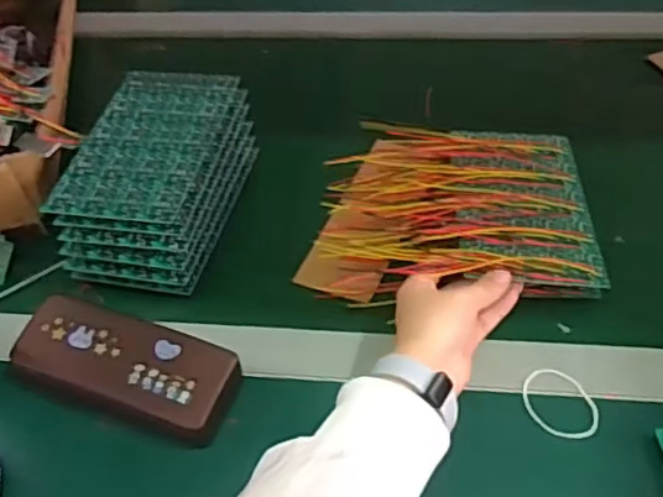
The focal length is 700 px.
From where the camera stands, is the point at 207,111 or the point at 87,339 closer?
the point at 87,339

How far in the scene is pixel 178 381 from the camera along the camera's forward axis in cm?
45.8

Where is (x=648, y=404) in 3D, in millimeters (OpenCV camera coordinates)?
(206, 102, 457)

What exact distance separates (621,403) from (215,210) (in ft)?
1.098

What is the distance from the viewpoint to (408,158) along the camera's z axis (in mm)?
601

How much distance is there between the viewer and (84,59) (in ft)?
2.689

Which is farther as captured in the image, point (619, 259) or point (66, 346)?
point (619, 259)

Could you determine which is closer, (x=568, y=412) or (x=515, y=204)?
(x=568, y=412)

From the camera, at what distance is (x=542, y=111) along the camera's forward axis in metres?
0.674

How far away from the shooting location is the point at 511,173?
1.896 feet

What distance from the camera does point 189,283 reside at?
54.3cm

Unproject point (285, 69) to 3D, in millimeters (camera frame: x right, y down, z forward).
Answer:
(-50, -194, 762)

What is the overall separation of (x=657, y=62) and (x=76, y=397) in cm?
63.0

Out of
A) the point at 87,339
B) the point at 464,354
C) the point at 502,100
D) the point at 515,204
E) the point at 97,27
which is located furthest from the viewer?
the point at 97,27

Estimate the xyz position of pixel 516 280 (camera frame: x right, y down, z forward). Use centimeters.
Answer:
(12.9, 2.2, 49.2)

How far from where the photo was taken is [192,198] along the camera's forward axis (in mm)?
525

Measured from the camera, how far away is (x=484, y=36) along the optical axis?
0.760 meters

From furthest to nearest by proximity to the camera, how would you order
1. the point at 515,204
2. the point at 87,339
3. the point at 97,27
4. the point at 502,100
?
the point at 97,27
the point at 502,100
the point at 515,204
the point at 87,339

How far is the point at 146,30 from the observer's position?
0.820 metres

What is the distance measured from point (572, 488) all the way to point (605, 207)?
252 mm

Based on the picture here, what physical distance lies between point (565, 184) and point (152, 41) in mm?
516

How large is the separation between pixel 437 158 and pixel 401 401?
27.8 cm

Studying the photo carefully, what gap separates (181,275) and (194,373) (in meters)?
0.098
